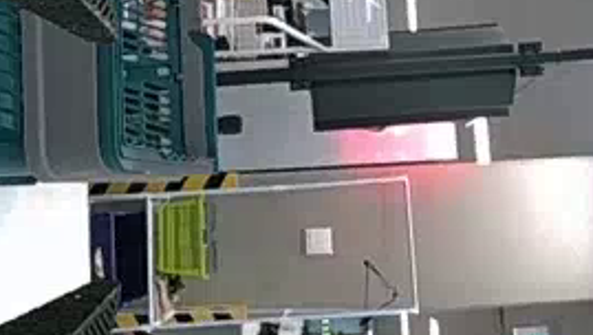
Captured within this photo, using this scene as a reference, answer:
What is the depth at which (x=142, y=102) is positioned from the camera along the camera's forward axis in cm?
60.0

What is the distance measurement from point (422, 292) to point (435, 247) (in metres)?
0.22

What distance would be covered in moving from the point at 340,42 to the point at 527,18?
224.9 cm

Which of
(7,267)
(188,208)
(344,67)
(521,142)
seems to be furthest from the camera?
(521,142)

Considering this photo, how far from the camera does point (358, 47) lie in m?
1.63

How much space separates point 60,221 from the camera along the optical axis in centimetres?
70.9

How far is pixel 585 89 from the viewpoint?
2.62m

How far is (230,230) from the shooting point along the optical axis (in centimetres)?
235.5

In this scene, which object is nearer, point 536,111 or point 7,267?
point 7,267

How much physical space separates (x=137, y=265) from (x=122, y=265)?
6.8 centimetres

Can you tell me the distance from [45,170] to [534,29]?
348.2 cm

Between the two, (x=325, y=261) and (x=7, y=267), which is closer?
(x=7, y=267)

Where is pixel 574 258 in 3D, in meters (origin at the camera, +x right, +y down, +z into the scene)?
(1.324, 0.436, 2.241)

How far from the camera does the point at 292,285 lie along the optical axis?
230.6 cm

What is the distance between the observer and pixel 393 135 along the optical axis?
7.780ft

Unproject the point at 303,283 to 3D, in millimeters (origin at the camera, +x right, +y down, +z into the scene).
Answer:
(33, 554, 2304)

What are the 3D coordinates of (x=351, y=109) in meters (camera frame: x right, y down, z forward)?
(0.194, -0.205, 1.673)

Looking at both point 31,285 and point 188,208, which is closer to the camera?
point 31,285

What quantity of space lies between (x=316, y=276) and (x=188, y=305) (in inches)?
24.85

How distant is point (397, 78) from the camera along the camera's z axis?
63.67 inches

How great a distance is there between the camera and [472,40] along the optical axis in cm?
166.3

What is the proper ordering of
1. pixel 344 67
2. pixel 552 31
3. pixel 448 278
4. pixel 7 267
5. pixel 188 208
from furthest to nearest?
1. pixel 552 31
2. pixel 448 278
3. pixel 188 208
4. pixel 344 67
5. pixel 7 267

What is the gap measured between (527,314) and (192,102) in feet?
10.90
